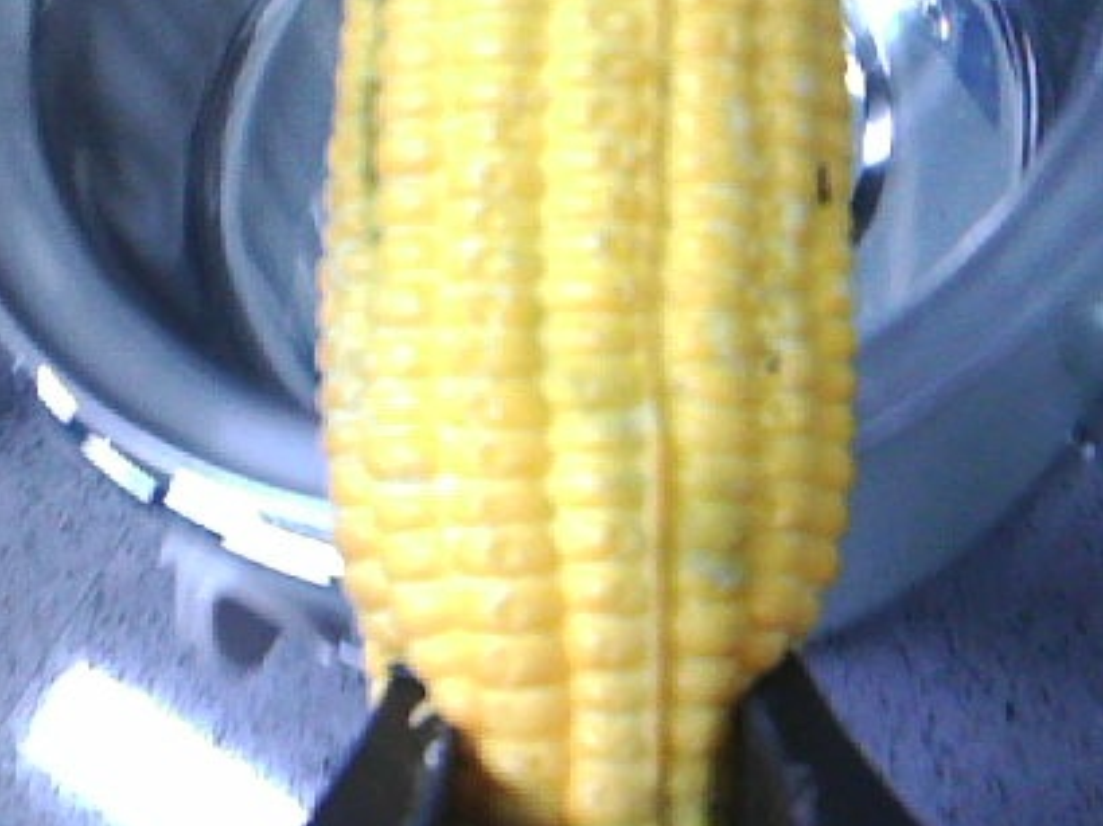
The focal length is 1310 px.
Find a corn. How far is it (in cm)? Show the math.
Location: (587, 326)
Edges: (326, 419), (851, 419)
Apparent span = 851 - 326 = 525 px
Real span: about 4.3 cm
Depth = focal length * real span / apparent span = 1310 * 4.3 / 525 = 10.7 cm
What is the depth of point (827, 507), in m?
0.107
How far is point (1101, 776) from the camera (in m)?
0.287
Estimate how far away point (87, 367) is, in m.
0.216
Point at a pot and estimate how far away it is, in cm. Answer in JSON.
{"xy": [103, 17], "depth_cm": 28.2}
